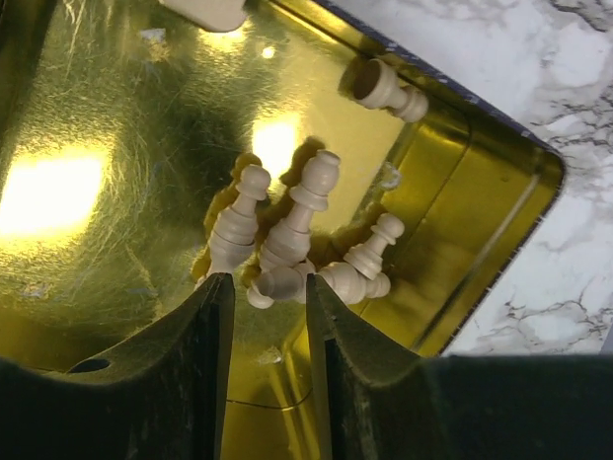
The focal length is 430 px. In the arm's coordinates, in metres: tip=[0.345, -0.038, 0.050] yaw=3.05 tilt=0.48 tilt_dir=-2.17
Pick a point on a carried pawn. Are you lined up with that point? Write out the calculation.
Carried pawn: at (378, 92)
Where the gripper would land: (258, 255)
Error right in the image ≈ 0.042 m
Error up in the image ≈ 0.060 m
Image right, in the arm's axes = (cos(yaw), sin(yaw)) = (cos(3.05), sin(3.05)) = (-0.996, 0.091)
Image up, in the arm's axes = (-sin(yaw), cos(yaw)) = (-0.091, -0.996)
Move = error right × image right + error up × image up = 0.042 × (-0.996, 0.091) + 0.060 × (-0.091, -0.996) = (-0.047, -0.056) m
New position = tip + move = (0.345, -0.038) + (-0.047, -0.056) = (0.298, -0.094) m
Length of the move = √((-0.047)² + (-0.056)²) = 0.073 m
Lined up (within 0.02 m)? 0.073 ≥ 0.02, so no
